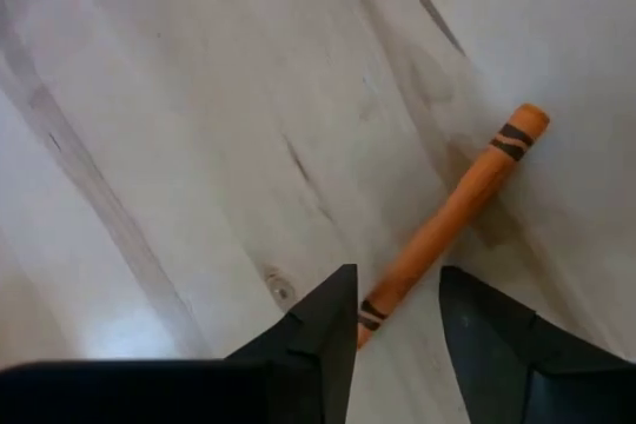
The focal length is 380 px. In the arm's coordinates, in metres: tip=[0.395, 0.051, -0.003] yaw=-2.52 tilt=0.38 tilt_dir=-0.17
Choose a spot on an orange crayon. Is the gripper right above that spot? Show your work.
Orange crayon: pixel (450, 220)
Spot straight below the gripper: (401, 282)
Gap right in the image ≈ 0.013 m
Gap up in the image ≈ 0.019 m
Image right, in the arm's axes = (cos(yaw), sin(yaw)) = (cos(-2.52), sin(-2.52)) = (-0.813, -0.582)
Image up, in the arm's axes = (-sin(yaw), cos(yaw)) = (0.582, -0.813)
Move = gap right × image right + gap up × image up = 0.013 × (-0.813, -0.582) + 0.019 × (0.582, -0.813) = (0.000, -0.023) m
Target = tip + move = (0.395, 0.051) + (0.000, -0.023) = (0.395, 0.028) m
Length of the move = √(0.000² + (-0.023)²) = 0.023 m
Lined up (within 0.02 m)? 0.023 ≥ 0.02, so no
